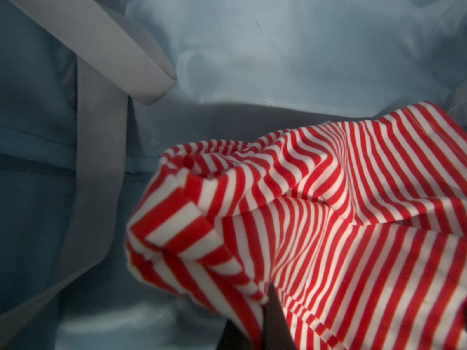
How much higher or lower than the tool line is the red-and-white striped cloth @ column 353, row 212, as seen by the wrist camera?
Up 0.7 cm.

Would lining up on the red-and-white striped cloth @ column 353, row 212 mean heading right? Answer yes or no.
Yes.

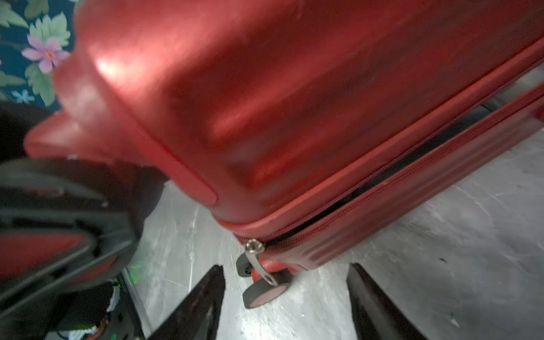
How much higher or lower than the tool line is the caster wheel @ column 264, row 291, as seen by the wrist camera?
Down 11.2 cm.

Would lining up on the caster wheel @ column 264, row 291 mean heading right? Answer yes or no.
No.

